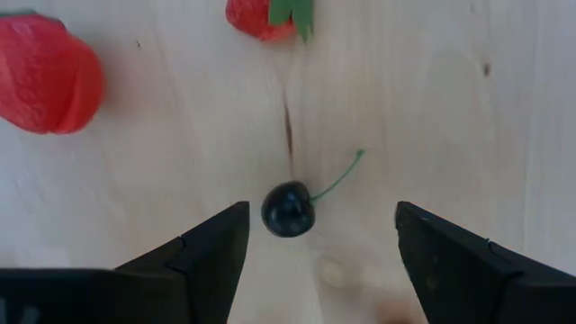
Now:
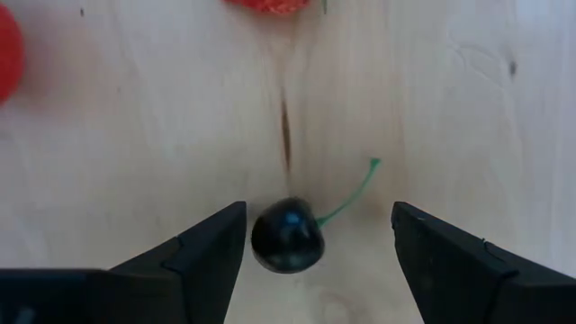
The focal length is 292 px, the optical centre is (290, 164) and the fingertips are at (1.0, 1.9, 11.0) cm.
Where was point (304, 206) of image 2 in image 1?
[300, 188]
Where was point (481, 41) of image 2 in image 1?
[456, 47]
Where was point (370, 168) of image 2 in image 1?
[357, 157]
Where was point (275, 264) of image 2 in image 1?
[279, 231]
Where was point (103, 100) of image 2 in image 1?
[158, 109]
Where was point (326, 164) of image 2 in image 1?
[321, 154]
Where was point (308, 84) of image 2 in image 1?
[305, 91]
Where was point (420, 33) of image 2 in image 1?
[400, 42]
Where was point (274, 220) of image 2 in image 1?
[277, 198]
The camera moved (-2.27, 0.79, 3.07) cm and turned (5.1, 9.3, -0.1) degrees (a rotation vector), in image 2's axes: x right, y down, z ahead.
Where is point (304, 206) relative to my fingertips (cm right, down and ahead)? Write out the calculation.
Match in image 1: (300, 188)
Lens distortion: small
Corrected for the turn = (300, 188) rotated by (-5.1, -9.3, 0.1) degrees = (252, 215)
Parallax in x = 252 − 304 = -52 px
Pixels from centre = 252 − 290 = -38 px
Depth = (focal length × move right − pixels from centre × move ahead) / parallax = (292 × (-2.27) − (-38) × 3.07) / (-52) = (-662.84 − (-116.66)) / (-52) = -546.18 / (-52) = 10.5 cm
Right of the camera = (x − centre x) × depth / focal length = (304 − 290) × 10.5 / 292 = 0.5 cm
Down from the camera = (y − centre y) × depth / focal length = (206 − 164) × 10.5 / 292 = 1.5 cm
From the fingertips = (right, down, depth) − fingertips = (0.5, 1.5, 10.5) − (1.0, 1.9, 11.0) = (-0.5, -0.4, -0.5) cm
Is that point where the fingertips would close? yes
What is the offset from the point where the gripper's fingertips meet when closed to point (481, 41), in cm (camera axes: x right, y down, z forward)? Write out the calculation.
Match in image 1: (456, 47)
Lens distortion: small
Corrected for the turn = (456, 47) rotated by (-5.1, -9.3, 0.1) degrees = (395, 84)
Parallax in x = 395 − 481 = -86 px
Pixels from centre = 395 − 290 = 105 px
Depth = (focal length × move right − pixels from centre × move ahead) / parallax = (292 × (-2.27) − 105 × 3.07) / (-86) = (-662.84 − 322.35) / (-86) = -985.19 / (-86) = 11.5 cm
Right of the camera = (x − centre x) × depth / focal length = (481 − 290) × 11.5 / 292 = 7.5 cm
Down from the camera = (y − centre y) × depth / focal length = (41 − 164) × 11.5 / 292 = -4.8 cm
From the fingertips = (right, down, depth) − fingertips = (7.5, -4.8, 11.5) − (1.0, 1.9, 11.0) = (6.5, -6.7, 0.5) cm
Is that point where the fingertips would close? no
